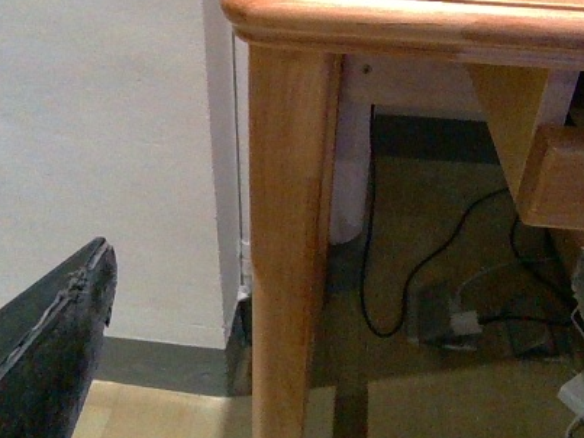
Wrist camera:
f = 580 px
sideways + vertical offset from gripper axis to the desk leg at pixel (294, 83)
left: 0.7 cm, down: 4.8 cm
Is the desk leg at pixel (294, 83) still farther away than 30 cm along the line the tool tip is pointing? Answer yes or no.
no
